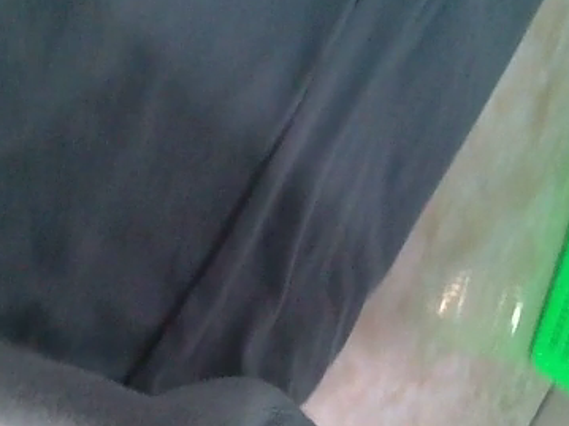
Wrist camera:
**Question:** Depth of the t-shirt @ (175, 135) from the viewer, in metres? Digits only.
**Answer:** 0.218

**Question:** Which has the larger depth value, the spot at pixel (479, 239) or the spot at pixel (64, 179)?
**Answer:** spot at pixel (479, 239)

**Question:** What distance separates the spot at pixel (43, 100) from the camera, in metres? Digits only.
**Answer:** 0.178

**Question:** Need depth of the spot at pixel (274, 227) from the camera. [metres] Digits only.
**Answer:** 0.270

**Question:** I'd like to know the distance between the t-shirt @ (175, 135) and the spot at pixel (479, 239). [metres] Digits only.
**Answer:** 0.272

**Question:** Compute the norm of the vector from the spot at pixel (46, 257) to the spot at pixel (533, 186). [metres] Digits only.
**Answer:** 0.376

**Question:** Report the depth value at the spot at pixel (46, 257). [metres] Digits only.
**Answer:** 0.189

